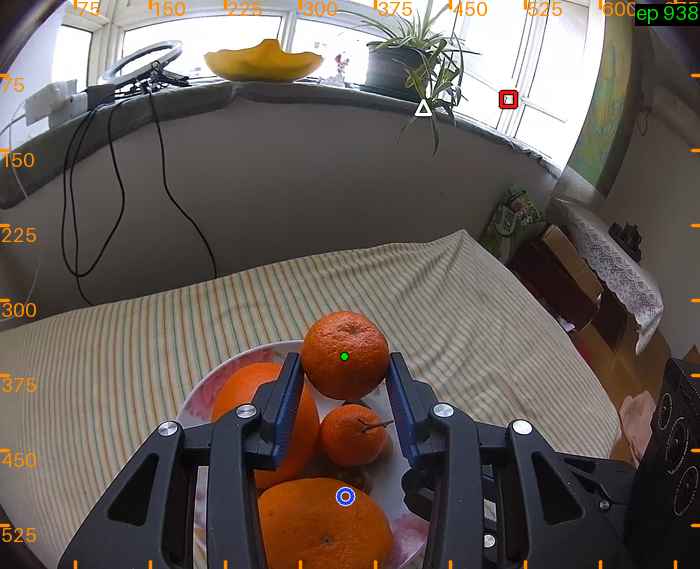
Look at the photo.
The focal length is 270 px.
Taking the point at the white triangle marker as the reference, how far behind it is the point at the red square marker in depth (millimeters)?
890 mm
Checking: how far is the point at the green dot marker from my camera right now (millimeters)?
100 mm
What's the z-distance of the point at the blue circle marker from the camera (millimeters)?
95 mm
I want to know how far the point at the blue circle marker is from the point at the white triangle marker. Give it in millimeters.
524 mm
